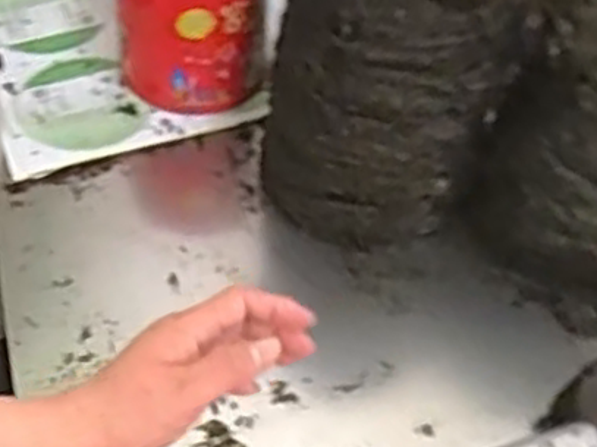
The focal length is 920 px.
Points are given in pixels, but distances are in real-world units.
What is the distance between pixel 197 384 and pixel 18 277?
17.70 inches

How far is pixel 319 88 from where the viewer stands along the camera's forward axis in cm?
74.4

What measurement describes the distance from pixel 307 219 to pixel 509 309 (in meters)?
0.201

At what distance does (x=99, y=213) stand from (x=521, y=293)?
0.404m

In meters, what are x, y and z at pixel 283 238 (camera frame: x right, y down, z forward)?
(-0.014, 0.015, 0.870)

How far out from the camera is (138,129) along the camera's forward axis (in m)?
0.929

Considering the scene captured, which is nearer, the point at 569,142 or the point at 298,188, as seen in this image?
the point at 569,142

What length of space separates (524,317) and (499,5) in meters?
0.291

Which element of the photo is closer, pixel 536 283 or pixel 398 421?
pixel 398 421

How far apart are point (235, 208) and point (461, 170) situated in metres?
0.214

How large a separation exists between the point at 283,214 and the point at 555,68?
0.950ft

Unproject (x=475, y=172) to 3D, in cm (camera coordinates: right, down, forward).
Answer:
(15.9, -4.5, 84.3)

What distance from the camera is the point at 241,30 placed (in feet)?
2.860

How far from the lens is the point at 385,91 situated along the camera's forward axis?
722mm

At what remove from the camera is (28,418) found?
411mm

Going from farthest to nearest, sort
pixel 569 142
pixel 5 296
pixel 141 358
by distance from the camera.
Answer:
pixel 5 296, pixel 569 142, pixel 141 358

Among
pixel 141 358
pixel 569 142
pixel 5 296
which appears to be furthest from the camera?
pixel 5 296

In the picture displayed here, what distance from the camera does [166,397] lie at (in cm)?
41.8

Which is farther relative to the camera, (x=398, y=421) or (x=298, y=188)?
(x=298, y=188)

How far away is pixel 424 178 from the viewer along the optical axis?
0.803 metres

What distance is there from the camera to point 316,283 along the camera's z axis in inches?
32.92

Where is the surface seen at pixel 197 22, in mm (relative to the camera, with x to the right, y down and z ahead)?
(-93, -182, 855)

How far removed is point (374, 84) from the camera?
28.10 inches
